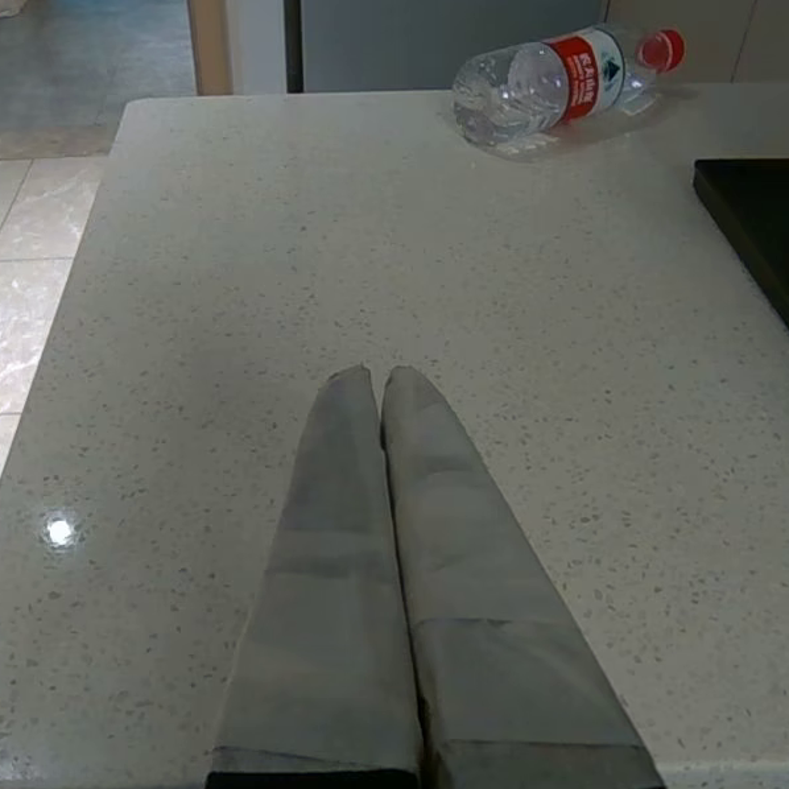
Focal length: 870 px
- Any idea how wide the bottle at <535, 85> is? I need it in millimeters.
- about 61 millimeters
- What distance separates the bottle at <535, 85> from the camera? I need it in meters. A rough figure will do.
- about 0.65 meters
